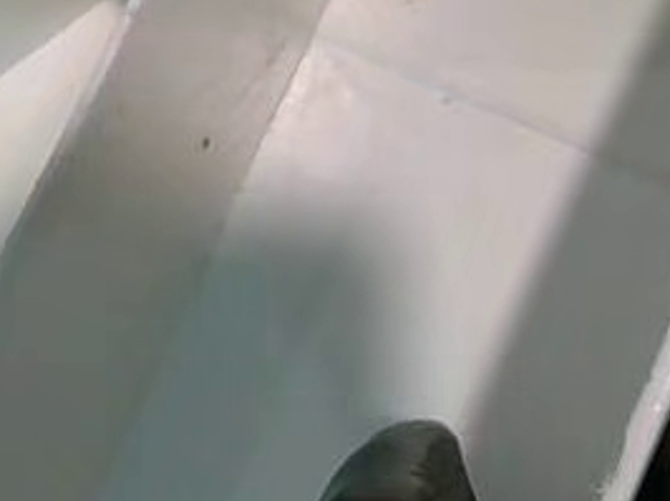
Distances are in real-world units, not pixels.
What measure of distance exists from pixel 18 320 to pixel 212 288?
29 mm

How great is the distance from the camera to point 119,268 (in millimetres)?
139

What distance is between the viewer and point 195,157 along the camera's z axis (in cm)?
14.4

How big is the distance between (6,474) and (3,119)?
2.63 inches

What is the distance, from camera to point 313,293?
143 mm

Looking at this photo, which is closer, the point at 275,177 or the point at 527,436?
the point at 527,436

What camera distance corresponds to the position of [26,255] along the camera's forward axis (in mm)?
127

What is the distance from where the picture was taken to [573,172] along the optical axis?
0.435 ft

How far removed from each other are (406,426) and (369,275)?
0.087ft

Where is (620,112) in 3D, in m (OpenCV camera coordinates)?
(0.037, -0.018, 0.132)

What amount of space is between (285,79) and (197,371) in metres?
0.044

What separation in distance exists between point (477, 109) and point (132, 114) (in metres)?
0.046

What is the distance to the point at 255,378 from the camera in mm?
142

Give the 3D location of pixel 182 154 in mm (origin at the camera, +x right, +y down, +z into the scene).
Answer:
(-20, -13, 142)

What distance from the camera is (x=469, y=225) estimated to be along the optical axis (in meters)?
0.136

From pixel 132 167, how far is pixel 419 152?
0.038 metres

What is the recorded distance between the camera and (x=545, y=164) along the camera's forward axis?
0.442ft

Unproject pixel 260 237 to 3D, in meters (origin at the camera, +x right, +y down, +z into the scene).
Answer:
(-0.010, -0.002, 0.149)

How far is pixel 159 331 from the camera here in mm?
147
